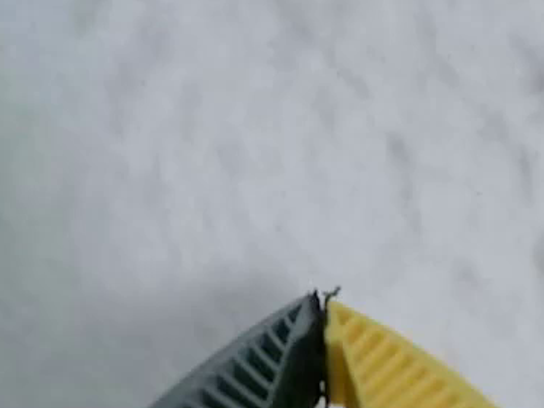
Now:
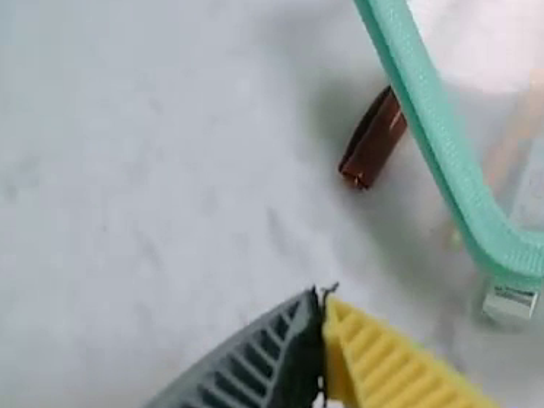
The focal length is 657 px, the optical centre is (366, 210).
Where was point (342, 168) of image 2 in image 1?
out of view
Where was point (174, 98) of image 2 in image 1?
out of view
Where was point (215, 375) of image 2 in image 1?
on the gripper
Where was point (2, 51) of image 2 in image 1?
out of view
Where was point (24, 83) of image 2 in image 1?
out of view
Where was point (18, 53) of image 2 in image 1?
out of view
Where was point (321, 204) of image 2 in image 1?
out of view
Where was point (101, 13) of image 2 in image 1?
out of view
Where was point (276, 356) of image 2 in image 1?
on the gripper
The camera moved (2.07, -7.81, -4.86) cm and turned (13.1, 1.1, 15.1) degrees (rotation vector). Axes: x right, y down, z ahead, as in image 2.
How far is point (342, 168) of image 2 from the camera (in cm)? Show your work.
Match in image 1: out of view, so can't triangulate
Depth: about 22.5 cm
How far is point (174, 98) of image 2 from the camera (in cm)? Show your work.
Match in image 1: out of view, so can't triangulate
Depth: about 25.4 cm
